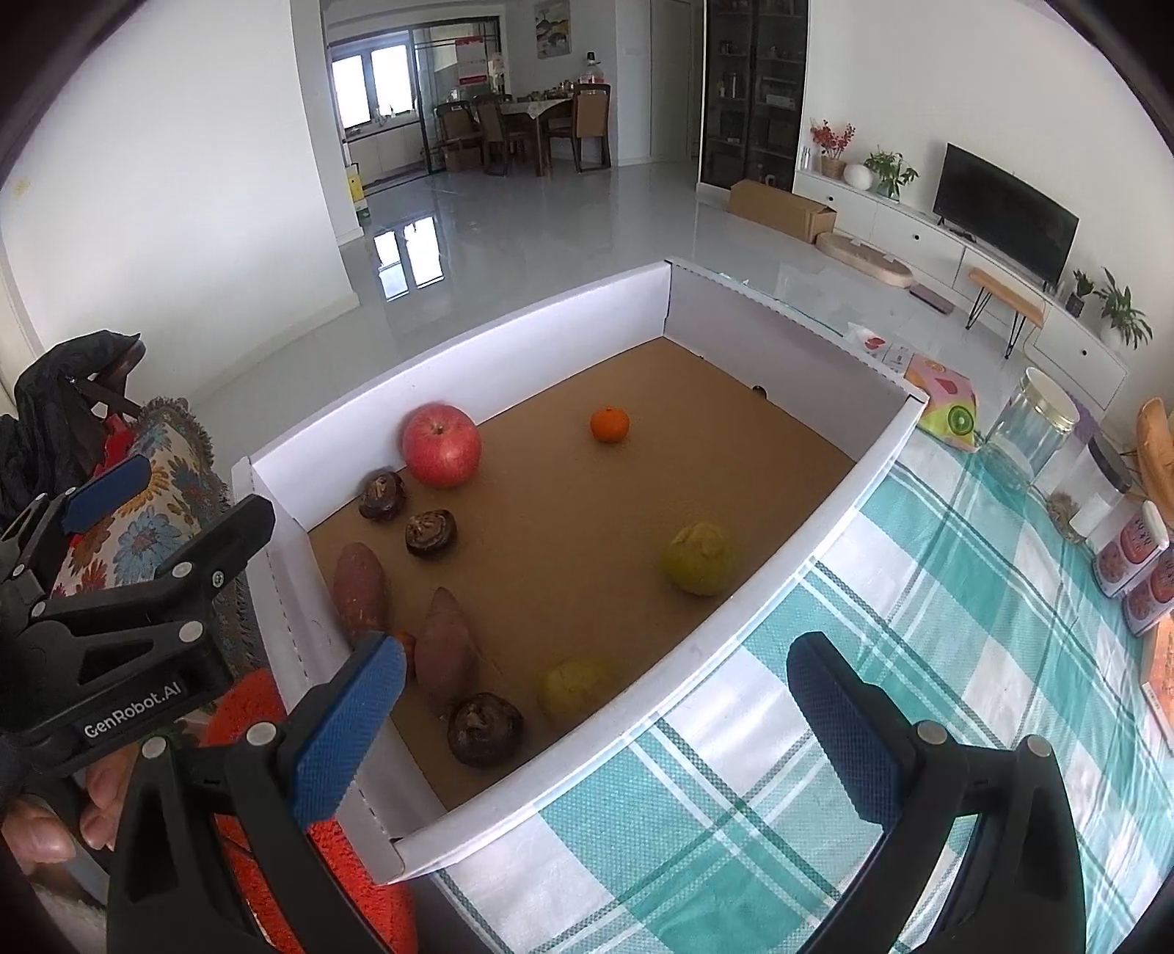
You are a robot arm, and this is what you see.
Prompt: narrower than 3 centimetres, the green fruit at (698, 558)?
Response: no

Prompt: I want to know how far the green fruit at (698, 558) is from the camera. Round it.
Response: 29 centimetres

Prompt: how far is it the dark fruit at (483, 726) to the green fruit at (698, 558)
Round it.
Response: 17 centimetres

